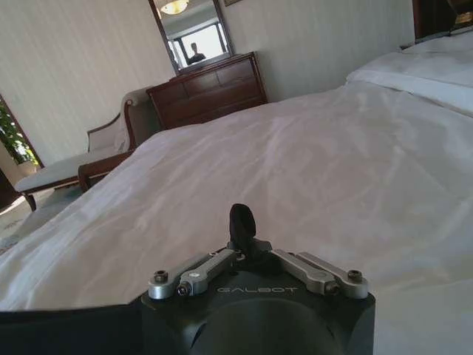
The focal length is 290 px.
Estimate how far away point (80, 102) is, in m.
3.63
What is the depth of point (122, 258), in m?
0.49
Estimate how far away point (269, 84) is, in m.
3.25
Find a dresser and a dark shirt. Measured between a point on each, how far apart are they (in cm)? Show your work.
Dresser: pixel (204, 95), depth ≈ 291.7 cm
Dark shirt: pixel (197, 57), depth ≈ 319.7 cm
Offset in the image plane ≈ 52.1 cm
Depth offset = 319.7 − 291.7 = 28.0 cm
Straight-line distance = √(offset in the image plane² + depth offset²) = √(52.1² + 28.0²) = 59.1 cm
